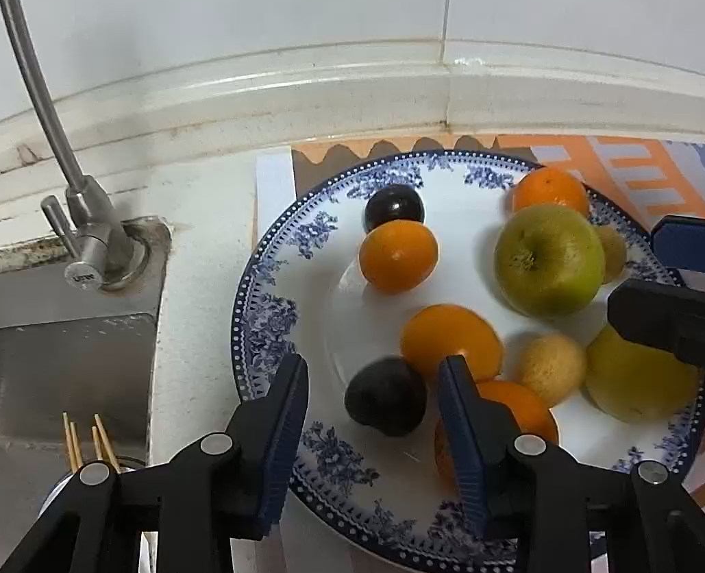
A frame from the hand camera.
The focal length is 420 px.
(1) Which is farther away in this picture, the dark plum seen at [393, 207] or the pale round fruit seen at [551, 368]?
[1] the dark plum [2] the pale round fruit
Solution: 1
(2) Where along the depth axis is the yellow pear seen at [638, 377], counting from the camera?
[1] 194 millimeters [2] 119 millimeters [3] 319 millimeters
Solution: 2
(3) How far is it from point [103, 91] over to the blue-patterned plate seen at [268, 336]?
[1] 63 millimeters [2] 114 millimeters [3] 208 millimeters
Solution: 3
(4) The small tan fruit seen at [614, 251] — depth?
[1] 103 millimeters [2] 298 millimeters [3] 61 millimeters [4] 175 millimeters
Solution: 4
(5) How long would a straight line from point [616, 452] to the small orange seen at [399, 255] be?
[1] 188 millimeters [2] 121 millimeters
Solution: 2
(6) Tell me the distance from the camera to point [103, 91].
[1] 150 millimeters [2] 224 millimeters [3] 101 millimeters [4] 333 millimeters
Solution: 2
(7) Does the camera see the blue-patterned plate seen at [268, 336] at a greater distance than point [99, 216]?
[1] No [2] Yes
Solution: 1
(8) please estimate depth for the small orange seen at [399, 255]
[1] 38 millimeters [2] 170 millimeters [3] 361 millimeters [4] 80 millimeters
Solution: 2
